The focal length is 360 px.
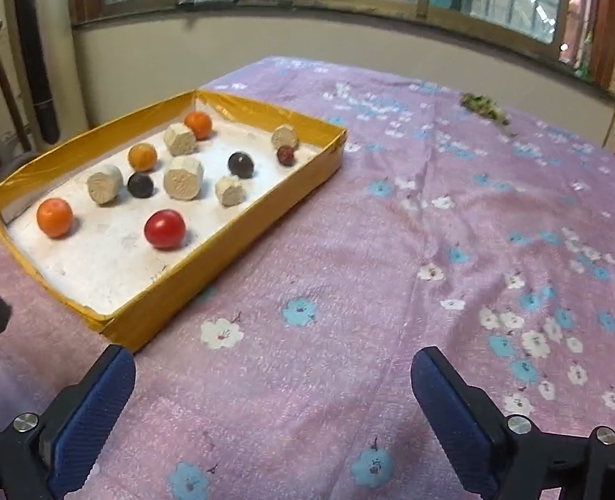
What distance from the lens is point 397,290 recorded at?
25.2 centimetres

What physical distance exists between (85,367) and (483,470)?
210 millimetres

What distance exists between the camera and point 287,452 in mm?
160

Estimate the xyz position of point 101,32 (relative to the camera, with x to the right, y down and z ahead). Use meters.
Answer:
(-1.074, -1.182, 1.410)

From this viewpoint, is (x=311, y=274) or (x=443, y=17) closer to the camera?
(x=311, y=274)

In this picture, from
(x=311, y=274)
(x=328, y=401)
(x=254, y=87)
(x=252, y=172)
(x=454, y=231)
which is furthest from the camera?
(x=254, y=87)

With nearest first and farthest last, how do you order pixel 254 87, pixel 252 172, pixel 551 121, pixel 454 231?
1. pixel 454 231
2. pixel 252 172
3. pixel 254 87
4. pixel 551 121

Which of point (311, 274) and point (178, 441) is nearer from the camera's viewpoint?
point (178, 441)

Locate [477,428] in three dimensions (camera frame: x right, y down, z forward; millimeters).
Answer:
(42, 42, 70)

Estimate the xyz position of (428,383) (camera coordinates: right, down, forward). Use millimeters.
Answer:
(38, 41, 100)

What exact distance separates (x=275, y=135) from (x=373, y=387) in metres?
0.291

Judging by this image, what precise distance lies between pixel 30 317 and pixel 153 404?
0.120 m

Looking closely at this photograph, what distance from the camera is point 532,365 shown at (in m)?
0.205

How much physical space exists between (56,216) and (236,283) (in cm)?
16.4

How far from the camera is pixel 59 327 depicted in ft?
0.635

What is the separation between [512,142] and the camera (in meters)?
0.514

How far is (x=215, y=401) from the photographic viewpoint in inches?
6.97

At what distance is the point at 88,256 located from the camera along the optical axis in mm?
242

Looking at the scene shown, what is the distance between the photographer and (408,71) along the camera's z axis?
1.228 meters

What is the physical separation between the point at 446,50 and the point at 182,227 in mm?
1304

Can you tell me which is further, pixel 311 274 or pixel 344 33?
pixel 344 33

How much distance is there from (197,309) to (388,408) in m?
0.135

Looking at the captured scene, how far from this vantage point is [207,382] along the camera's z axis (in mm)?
185
